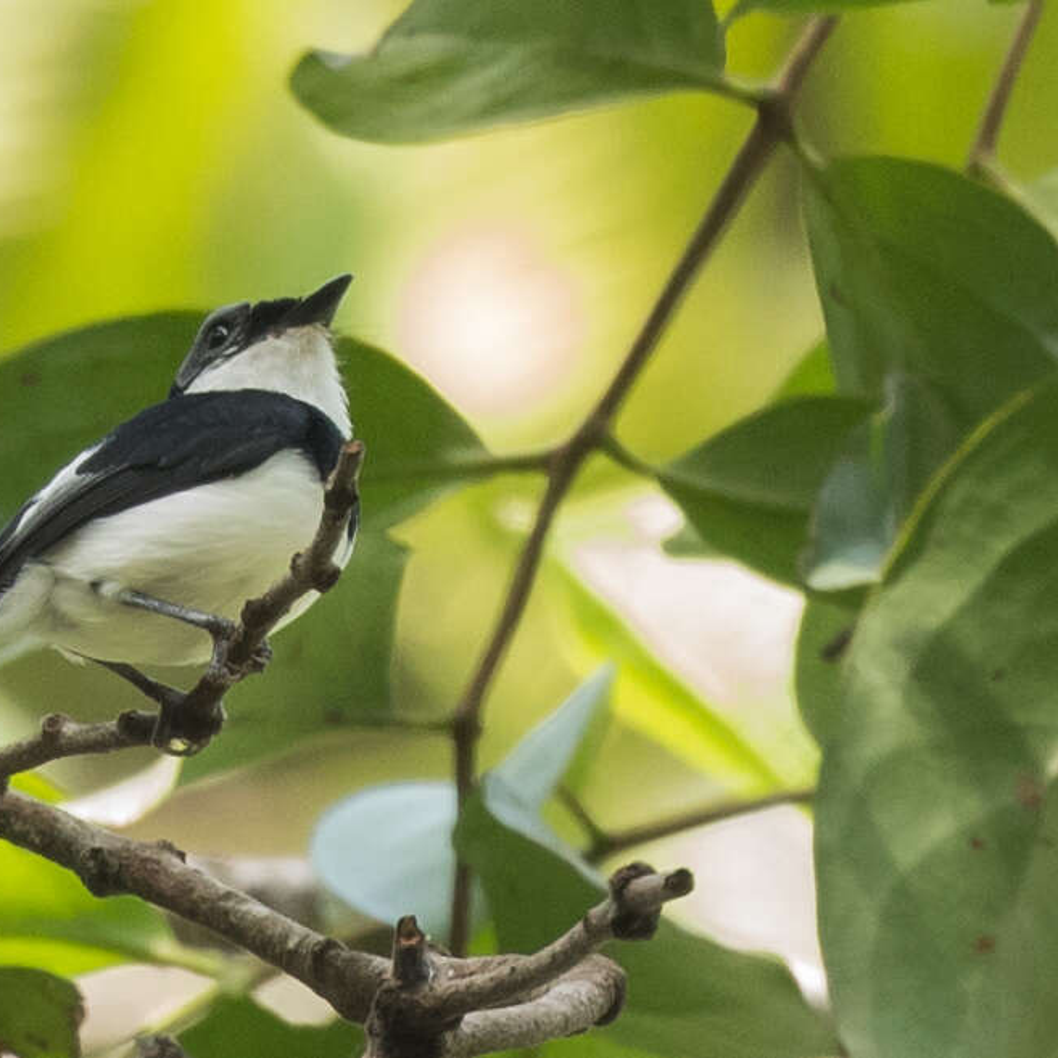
Prompt: Give me the width of the thin twig at x=601, y=429, please. Give it in mm.
Response: 4 millimetres

Prompt: i need the depth for the thin twig at x=601, y=429
Give it in mm.
Response: 606 millimetres

Prompt: How much is the distance from the large green leaf at x=26, y=450 to the bird at x=177, y=501 (mm)?
Response: 94 millimetres

